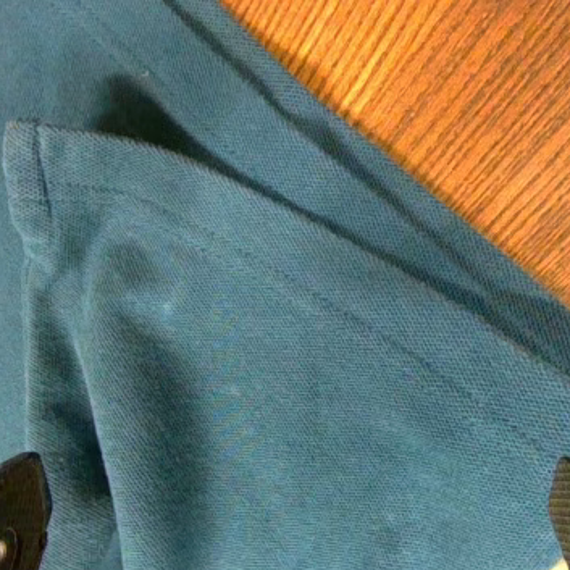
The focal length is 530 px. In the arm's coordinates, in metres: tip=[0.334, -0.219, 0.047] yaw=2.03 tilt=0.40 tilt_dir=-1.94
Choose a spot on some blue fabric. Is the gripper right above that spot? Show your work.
Blue fabric: pixel (304, 388)
Where the gripper would land: (365, 389)
Gap right in the picture ≈ -0.018 m
Gap up in the picture ≈ -0.002 m
Picture right, in the arm's axes = (cos(yaw), sin(yaw)) = (cos(2.03), sin(2.03)) = (-0.443, 0.896)
Picture up, in the arm's axes = (-sin(yaw), cos(yaw)) = (-0.896, -0.443)
Move = gap right · picture right + gap up · picture up = -0.018 · (-0.443, 0.896) + (-0.002) · (-0.896, -0.443) = (0.010, -0.015) m
Goal = tip + move = (0.334, -0.219) + (0.010, -0.015) = (0.344, -0.234) m
Length of the move = √(0.010² + (-0.015)²) = 0.018 m
Lined up (within 0.02 m)? 0.018 < 0.02, so yes
